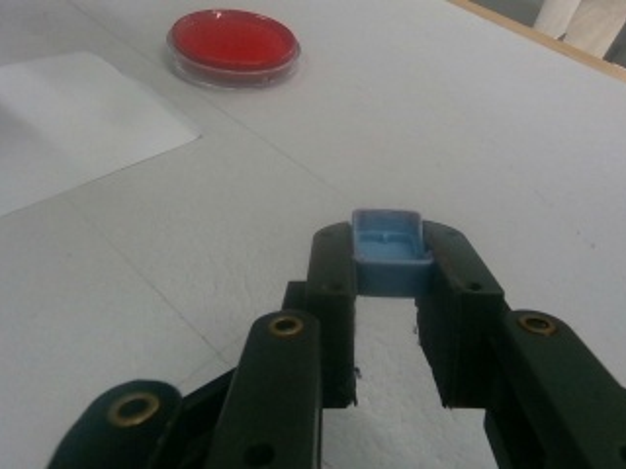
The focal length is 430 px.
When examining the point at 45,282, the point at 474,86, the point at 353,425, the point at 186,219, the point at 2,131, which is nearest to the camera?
the point at 353,425

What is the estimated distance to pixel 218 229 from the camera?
0.180 metres

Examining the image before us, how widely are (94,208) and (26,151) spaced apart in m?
0.049

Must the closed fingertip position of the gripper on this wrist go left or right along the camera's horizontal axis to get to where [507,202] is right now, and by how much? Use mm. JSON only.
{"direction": "right", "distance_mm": 83}

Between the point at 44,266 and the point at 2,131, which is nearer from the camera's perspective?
the point at 44,266

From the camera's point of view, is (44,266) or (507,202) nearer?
(44,266)

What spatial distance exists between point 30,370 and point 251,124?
0.489ft

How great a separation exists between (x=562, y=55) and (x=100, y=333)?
406 millimetres

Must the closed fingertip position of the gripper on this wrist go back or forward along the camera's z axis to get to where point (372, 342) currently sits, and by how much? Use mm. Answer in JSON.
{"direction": "forward", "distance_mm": 42}

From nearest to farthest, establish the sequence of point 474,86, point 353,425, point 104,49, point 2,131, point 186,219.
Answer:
point 353,425 → point 186,219 → point 2,131 → point 104,49 → point 474,86

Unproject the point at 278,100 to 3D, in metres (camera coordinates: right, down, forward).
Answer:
(-0.019, -0.078, 0.250)

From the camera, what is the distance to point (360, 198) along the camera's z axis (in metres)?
0.202

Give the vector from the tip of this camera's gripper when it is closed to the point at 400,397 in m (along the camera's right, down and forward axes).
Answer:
(0.011, 0.046, 0.028)

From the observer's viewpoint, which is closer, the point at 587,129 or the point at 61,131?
the point at 61,131

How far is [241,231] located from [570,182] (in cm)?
18.6

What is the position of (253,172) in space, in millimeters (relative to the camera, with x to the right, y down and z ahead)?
(-28, -29, 206)

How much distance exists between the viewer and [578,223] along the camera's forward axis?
0.682 feet

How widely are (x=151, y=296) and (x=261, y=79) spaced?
154mm

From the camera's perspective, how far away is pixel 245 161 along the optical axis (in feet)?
0.692

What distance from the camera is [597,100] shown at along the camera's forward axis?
0.304m

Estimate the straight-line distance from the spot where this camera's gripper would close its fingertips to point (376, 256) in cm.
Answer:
3.0

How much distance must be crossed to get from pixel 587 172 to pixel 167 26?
287 mm

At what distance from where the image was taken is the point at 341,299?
6.6 cm

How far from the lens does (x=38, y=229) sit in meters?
0.170

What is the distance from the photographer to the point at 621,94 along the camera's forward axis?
316mm

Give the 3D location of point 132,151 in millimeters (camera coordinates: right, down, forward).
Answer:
(-84, -39, 206)

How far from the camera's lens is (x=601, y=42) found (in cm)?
210.4
